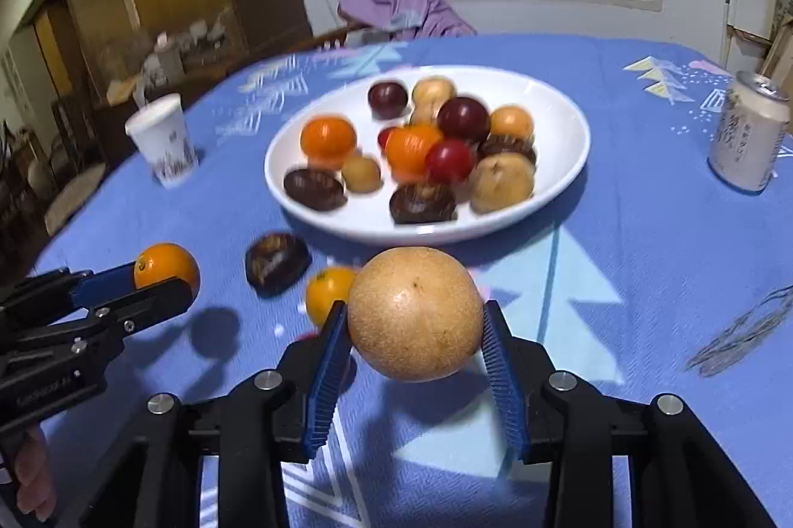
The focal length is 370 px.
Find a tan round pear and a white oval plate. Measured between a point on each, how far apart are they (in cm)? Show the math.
Tan round pear: at (415, 330), depth ≈ 10.4 cm
White oval plate: at (567, 119), depth ≈ 28.3 cm
Difference across the image ≈ 16.8 cm
Depth difference = 28.3 - 10.4 = 17.9 cm
Total distance = √(difference across the image² + depth difference²) = √(16.8² + 17.9²) = 24.5 cm
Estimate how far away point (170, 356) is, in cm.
19.1
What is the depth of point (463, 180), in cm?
23.3
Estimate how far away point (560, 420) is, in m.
0.065
